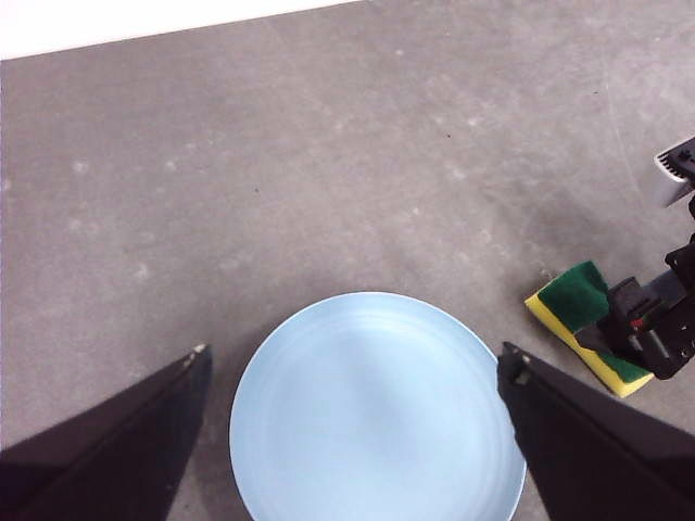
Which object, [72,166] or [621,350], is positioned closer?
[621,350]

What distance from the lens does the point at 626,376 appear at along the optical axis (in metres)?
0.372

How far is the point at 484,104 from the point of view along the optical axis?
23.72 inches

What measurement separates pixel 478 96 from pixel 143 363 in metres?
0.483

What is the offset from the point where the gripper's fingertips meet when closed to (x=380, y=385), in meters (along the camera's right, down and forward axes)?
(0.019, 0.068, 0.241)

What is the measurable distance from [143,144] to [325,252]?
8.90 inches

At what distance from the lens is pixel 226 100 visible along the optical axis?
56.0cm

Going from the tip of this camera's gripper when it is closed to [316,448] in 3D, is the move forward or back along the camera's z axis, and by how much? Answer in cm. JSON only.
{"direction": "forward", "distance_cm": 21.1}

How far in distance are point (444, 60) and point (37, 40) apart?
1.580 feet

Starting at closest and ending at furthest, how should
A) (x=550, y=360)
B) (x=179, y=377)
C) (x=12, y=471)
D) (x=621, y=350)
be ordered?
1. (x=12, y=471)
2. (x=179, y=377)
3. (x=621, y=350)
4. (x=550, y=360)

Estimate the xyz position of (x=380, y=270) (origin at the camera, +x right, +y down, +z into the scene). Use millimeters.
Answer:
(22, 9, 444)

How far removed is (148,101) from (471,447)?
18.85 inches

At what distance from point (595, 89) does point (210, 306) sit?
55.6 centimetres

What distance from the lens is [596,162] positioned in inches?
22.07

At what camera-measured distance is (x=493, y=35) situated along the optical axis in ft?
2.294

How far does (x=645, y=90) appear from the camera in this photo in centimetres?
65.3

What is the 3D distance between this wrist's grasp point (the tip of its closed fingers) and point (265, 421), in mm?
241

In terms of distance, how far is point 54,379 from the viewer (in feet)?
1.176

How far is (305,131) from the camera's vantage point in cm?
54.3

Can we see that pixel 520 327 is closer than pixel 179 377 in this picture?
No

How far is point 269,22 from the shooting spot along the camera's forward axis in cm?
66.1

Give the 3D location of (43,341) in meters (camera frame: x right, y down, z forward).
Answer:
(-0.235, 0.061, 0.374)

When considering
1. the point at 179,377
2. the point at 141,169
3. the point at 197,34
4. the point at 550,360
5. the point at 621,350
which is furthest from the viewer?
the point at 197,34

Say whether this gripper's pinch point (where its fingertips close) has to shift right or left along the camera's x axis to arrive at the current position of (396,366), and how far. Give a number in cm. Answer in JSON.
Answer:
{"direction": "right", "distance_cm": 3.2}

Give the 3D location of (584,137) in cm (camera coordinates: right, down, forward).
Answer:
(26.9, -14.6, 58.4)

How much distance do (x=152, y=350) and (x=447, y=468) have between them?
0.770ft

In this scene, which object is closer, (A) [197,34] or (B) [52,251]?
(B) [52,251]
